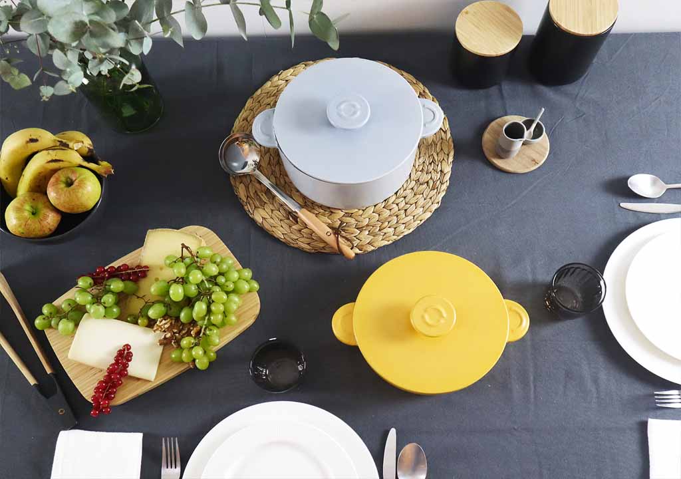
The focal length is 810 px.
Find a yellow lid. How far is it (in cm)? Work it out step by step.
Pixel: (429, 322)
Endpoints: (334, 318), (526, 328)
Apparent span = sqrt((526 - 334)^2 + (328 - 318)^2) = 192 px
Physical span: about 30.0 cm
Distance from the camera = focal length * physical span / apparent span = 810 * 30.0 / 192 = 126.6 cm
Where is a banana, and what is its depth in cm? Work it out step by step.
Pixel: (52, 165)
Endpoints: (19, 179), (109, 163)
Apparent span = sqrt((109 - 19)^2 + (179 - 163)^2) = 91 px
Physical span: about 15.0 cm
Distance from the camera = focal length * physical span / apparent span = 810 * 15.0 / 91 = 133.5 cm
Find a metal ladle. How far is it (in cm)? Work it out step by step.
Pixel: (248, 163)
Endpoints: (223, 141), (351, 258)
Apparent span = sqrt((351 - 223)^2 + (258 - 141)^2) = 173 px
Physical span: about 30.0 cm
Distance from the camera = focal length * physical span / apparent span = 810 * 30.0 / 173 = 140.5 cm
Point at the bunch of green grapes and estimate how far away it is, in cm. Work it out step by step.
Pixel: (200, 299)
Endpoints: (183, 362), (213, 251)
Apparent span = sqrt((213 - 183)^2 + (362 - 251)^2) = 115 px
Physical span: about 18.2 cm
Distance from the camera = focal length * physical span / apparent span = 810 * 18.2 / 115 = 128.2 cm
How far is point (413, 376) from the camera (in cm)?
124.9
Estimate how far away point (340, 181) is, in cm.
123.6
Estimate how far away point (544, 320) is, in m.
1.36
